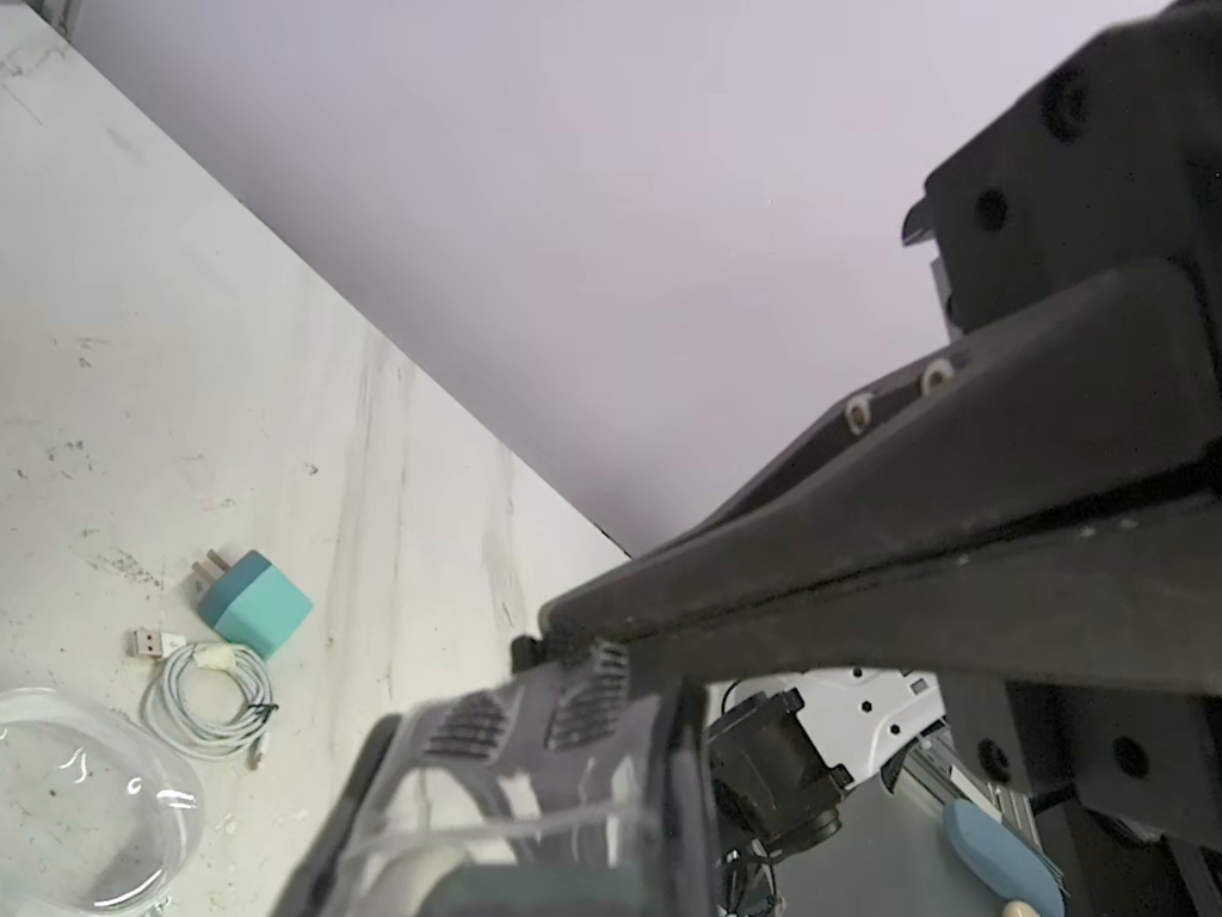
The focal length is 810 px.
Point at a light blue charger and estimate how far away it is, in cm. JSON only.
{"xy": [253, 607], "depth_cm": 42.7}
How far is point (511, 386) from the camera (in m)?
0.777
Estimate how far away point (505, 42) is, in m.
0.628
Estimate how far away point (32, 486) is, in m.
0.411
